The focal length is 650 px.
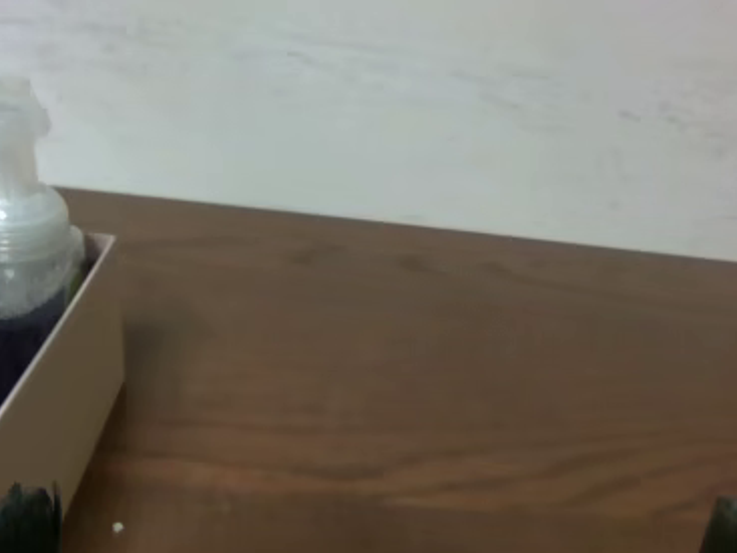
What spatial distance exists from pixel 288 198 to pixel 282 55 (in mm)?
126

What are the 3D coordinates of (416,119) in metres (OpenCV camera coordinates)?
(0.043, -0.137, 0.578)

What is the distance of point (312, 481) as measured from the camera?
12.84 inches

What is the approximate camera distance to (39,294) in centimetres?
26.8

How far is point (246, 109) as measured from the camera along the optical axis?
571mm

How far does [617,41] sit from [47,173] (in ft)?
1.677

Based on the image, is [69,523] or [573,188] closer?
[69,523]

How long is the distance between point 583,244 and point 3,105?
524 mm

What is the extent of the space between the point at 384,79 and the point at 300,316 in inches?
9.00

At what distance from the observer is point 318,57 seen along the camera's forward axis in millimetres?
552

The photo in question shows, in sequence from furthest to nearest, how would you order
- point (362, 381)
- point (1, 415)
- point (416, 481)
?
point (362, 381) → point (416, 481) → point (1, 415)

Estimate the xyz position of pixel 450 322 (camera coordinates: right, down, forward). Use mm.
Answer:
(61, 34, 481)

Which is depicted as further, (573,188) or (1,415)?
(573,188)

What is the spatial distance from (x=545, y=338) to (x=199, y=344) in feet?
0.806

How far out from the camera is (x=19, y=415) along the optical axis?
227mm

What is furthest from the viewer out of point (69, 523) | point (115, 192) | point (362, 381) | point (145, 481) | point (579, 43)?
point (115, 192)

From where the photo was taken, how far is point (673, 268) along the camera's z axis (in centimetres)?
62.1

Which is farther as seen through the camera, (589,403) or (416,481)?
(589,403)

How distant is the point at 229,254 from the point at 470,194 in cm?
23.1

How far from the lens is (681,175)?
0.608 metres

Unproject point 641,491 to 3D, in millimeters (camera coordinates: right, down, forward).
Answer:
(150, 118, 349)

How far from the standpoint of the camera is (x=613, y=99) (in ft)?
1.879

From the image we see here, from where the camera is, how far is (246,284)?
490 millimetres
